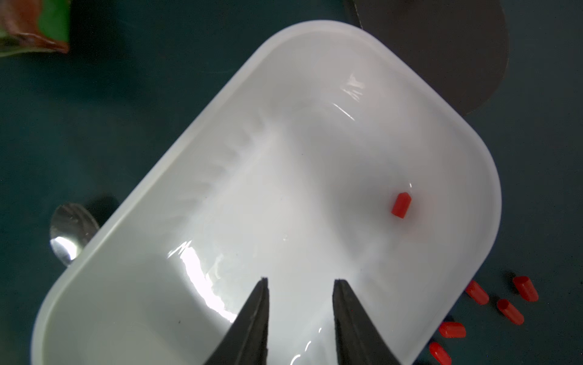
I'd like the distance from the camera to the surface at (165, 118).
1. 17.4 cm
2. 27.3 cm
1
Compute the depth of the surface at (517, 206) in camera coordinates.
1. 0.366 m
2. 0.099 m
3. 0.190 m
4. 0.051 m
3
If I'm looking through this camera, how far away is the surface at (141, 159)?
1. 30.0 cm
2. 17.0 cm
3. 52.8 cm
2
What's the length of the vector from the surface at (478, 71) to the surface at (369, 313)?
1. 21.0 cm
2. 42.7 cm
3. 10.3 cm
1
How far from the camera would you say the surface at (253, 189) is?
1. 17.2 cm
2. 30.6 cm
1
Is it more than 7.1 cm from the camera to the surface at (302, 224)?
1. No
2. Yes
2
